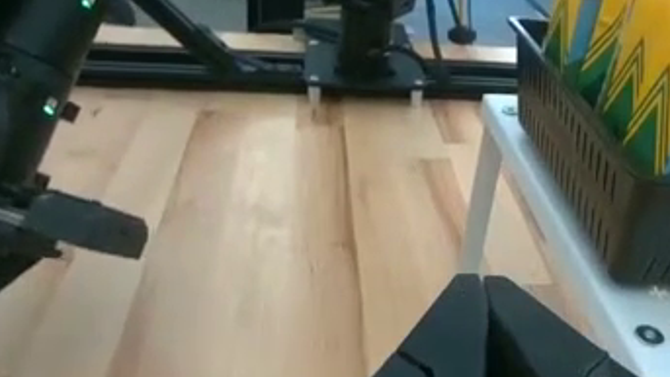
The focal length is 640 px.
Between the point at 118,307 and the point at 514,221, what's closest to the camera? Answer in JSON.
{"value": "point at 118,307"}
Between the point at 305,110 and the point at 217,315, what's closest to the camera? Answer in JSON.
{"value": "point at 217,315"}
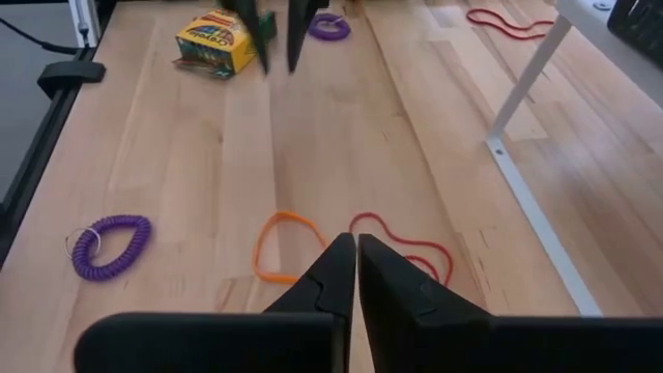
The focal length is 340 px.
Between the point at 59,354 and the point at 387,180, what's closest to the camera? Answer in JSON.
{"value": "point at 59,354"}
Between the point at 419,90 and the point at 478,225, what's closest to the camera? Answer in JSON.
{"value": "point at 478,225"}
